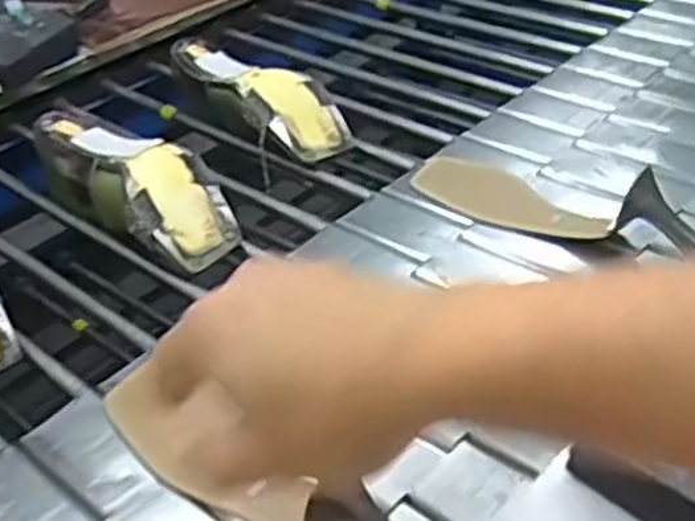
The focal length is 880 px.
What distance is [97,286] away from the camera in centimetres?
104.1

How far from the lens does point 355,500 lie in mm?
461

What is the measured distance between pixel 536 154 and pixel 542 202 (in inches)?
3.87

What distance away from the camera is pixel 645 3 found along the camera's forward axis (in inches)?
44.78

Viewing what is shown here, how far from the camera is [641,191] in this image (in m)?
0.69

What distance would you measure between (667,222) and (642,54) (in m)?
0.41

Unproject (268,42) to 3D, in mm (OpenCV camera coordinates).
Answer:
(-100, -273, 1097)

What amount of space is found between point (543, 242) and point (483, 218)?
0.06 m

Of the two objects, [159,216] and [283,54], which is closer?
[159,216]

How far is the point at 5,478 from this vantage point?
0.54m

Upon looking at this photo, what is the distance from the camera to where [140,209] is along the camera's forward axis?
69.7cm

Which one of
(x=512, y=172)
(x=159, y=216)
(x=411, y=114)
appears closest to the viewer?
(x=159, y=216)

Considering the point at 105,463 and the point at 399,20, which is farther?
the point at 399,20

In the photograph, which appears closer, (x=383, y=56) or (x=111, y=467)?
(x=111, y=467)

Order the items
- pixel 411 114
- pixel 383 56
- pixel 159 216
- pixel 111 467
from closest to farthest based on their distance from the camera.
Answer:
pixel 111 467 → pixel 159 216 → pixel 411 114 → pixel 383 56

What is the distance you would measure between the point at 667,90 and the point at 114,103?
0.60 meters

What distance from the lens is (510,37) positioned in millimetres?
1064

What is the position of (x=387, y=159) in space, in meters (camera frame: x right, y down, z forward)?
(0.038, -0.097, 0.844)

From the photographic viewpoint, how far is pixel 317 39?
110.7 centimetres

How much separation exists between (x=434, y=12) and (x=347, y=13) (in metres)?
0.12

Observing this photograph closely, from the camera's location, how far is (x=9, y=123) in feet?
3.04

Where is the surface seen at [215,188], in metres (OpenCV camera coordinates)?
(-0.112, -0.061, 0.735)

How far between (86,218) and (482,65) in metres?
0.49
